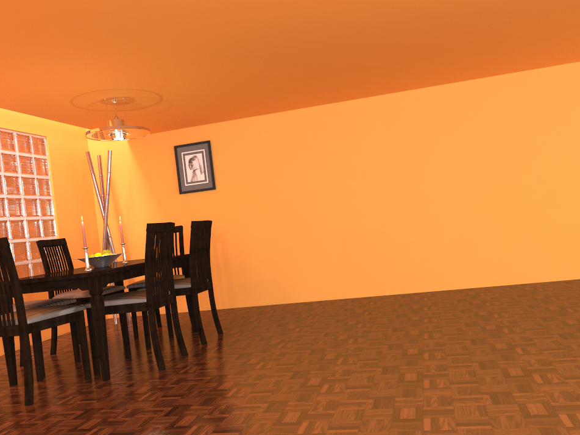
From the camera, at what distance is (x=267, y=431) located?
6.11 ft

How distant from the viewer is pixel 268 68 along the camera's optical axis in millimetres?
3480

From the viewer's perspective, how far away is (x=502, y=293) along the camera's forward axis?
13.3 ft

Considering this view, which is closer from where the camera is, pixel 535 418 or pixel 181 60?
pixel 535 418

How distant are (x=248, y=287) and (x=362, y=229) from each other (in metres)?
1.17

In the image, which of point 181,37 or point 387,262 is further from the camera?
point 387,262

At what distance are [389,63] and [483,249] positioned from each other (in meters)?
1.78

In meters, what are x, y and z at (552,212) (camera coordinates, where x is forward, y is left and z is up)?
(4.31, -2.11, 0.04)

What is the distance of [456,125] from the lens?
448 centimetres

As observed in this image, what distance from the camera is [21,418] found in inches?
93.2

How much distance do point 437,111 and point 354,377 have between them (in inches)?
112

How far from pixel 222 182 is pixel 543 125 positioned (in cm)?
277

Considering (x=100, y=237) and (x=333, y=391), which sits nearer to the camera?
(x=333, y=391)

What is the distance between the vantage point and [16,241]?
427cm

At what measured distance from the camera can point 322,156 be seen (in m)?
4.76

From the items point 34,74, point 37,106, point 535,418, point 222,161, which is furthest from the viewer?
point 222,161

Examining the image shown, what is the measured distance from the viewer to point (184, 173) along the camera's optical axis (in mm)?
5062

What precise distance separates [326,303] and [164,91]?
7.13 feet

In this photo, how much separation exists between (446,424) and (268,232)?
3282mm

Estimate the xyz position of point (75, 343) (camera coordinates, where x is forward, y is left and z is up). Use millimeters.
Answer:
(3403, 1344, -794)

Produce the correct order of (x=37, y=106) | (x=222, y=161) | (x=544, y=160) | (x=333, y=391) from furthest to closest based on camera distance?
(x=222, y=161), (x=544, y=160), (x=37, y=106), (x=333, y=391)

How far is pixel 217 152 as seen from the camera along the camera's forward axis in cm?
500

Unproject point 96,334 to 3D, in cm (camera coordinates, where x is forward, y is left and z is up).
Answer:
(284, 101, -61)
